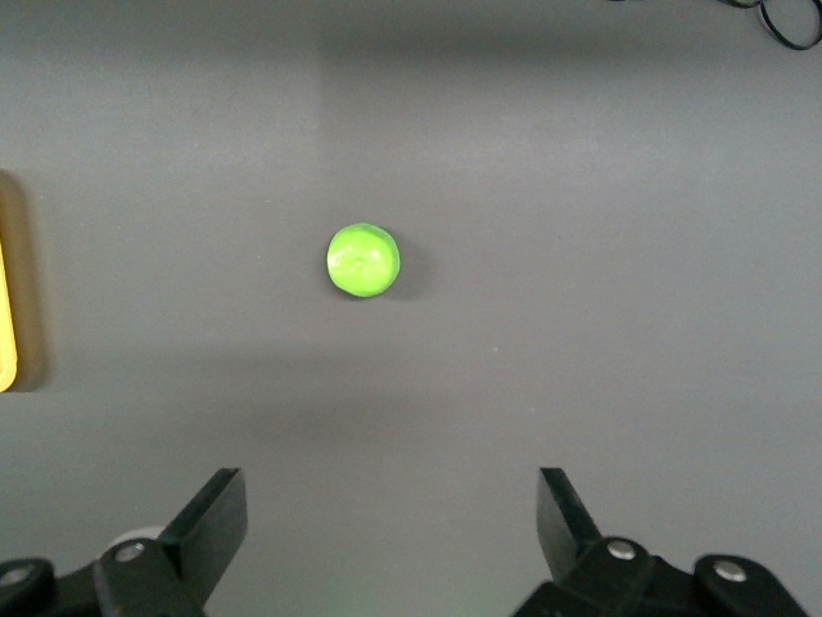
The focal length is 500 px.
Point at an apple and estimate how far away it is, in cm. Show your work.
Position in the image: (365, 261)
Opposite edges: (326, 260), (400, 260)
Apparent size = 400 - 326 = 74 px
Real size ~ 7.6 cm
Depth = focal length * real size / apparent size = 500 * 7.6 / 74 = 51.4 cm
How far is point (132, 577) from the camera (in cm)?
9.9
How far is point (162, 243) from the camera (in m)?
0.57
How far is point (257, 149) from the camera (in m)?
0.55
